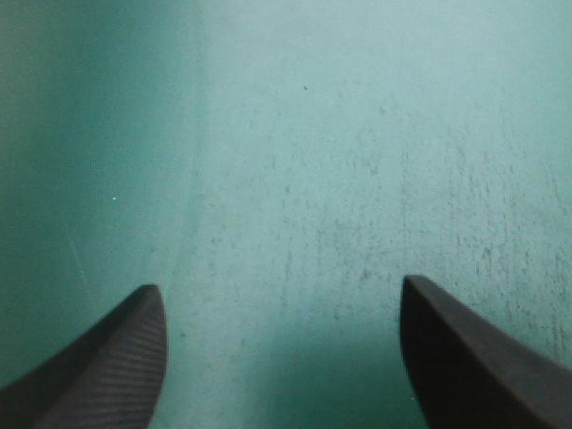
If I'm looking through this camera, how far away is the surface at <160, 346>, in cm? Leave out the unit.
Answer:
12
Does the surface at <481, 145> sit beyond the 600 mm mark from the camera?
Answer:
no
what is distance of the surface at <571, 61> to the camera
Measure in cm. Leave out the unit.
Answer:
48
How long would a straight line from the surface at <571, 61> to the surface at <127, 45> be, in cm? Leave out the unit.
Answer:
43
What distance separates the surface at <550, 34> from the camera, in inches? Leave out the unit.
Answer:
19
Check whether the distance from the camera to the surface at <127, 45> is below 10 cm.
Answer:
no
